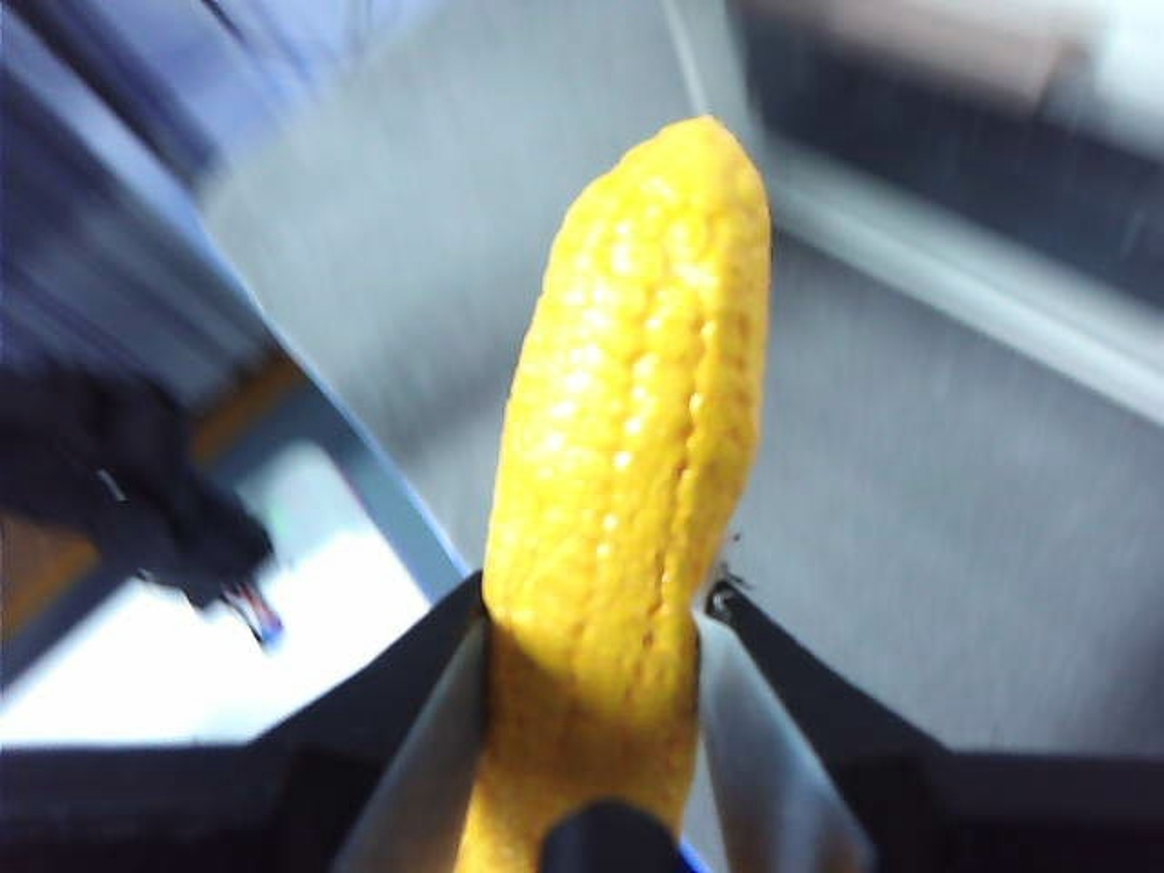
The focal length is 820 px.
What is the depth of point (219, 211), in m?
0.713
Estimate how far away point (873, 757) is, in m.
0.078
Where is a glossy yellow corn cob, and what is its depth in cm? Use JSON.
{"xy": [632, 417], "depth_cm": 10.4}
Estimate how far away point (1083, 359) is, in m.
0.363
